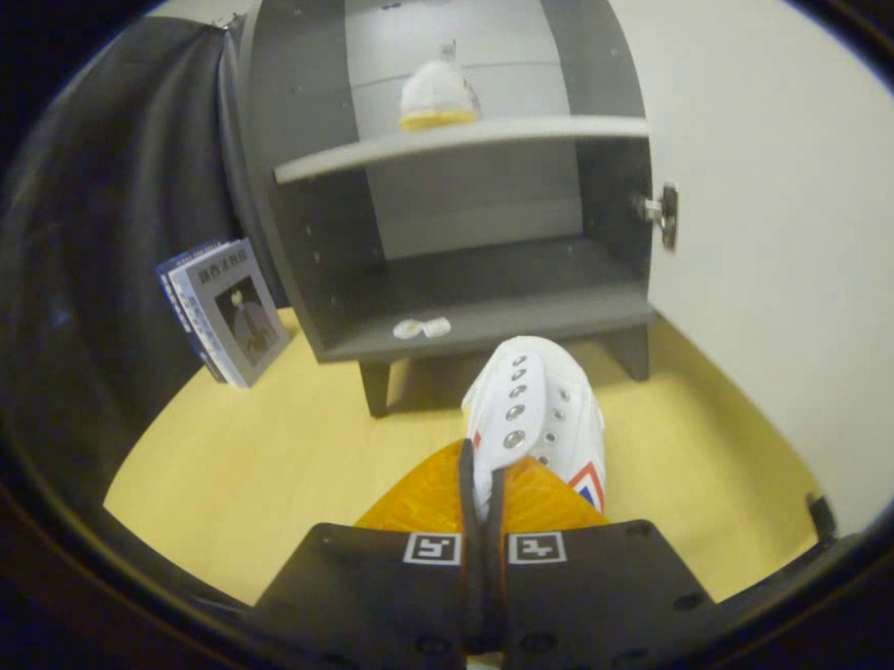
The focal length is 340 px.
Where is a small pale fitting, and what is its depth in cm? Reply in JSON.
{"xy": [421, 328], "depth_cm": 33.6}
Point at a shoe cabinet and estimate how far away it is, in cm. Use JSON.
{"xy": [455, 166], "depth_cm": 49.1}
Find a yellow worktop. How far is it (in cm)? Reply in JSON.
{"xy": [250, 454], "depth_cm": 32.6}
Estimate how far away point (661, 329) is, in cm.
48.9
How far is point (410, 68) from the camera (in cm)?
37.8
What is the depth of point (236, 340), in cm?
44.3
